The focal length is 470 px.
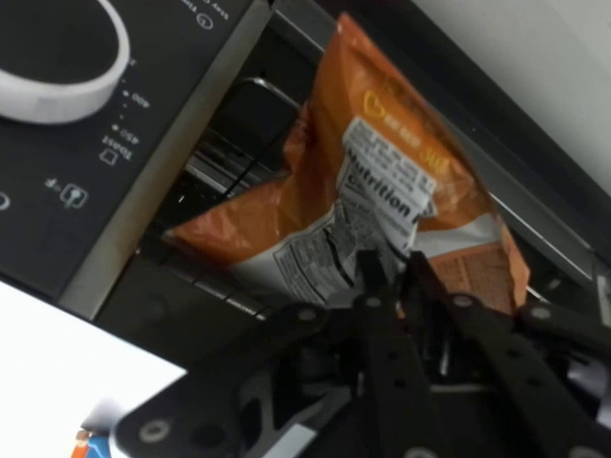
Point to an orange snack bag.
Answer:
(404, 159)

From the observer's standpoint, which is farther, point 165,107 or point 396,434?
point 165,107

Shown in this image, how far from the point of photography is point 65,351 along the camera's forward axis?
0.118 m

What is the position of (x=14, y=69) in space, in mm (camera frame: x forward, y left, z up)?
(100, 62, 34)

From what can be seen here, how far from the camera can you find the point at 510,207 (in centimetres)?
26.7

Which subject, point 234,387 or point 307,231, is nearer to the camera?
point 234,387

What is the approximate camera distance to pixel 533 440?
75mm

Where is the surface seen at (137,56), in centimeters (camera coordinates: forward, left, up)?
(14.2, 5.1, 5.2)

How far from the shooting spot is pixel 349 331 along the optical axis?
0.402 feet

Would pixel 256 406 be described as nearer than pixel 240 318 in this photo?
Yes

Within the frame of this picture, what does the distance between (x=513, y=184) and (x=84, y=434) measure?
0.245 metres

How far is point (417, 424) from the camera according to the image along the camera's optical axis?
0.075 meters

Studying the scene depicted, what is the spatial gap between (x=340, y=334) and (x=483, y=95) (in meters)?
0.169

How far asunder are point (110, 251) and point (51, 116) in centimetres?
3.5

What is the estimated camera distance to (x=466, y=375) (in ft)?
0.348

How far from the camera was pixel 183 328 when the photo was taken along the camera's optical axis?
124 mm

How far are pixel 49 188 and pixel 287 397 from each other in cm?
7.9

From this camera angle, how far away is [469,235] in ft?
0.515
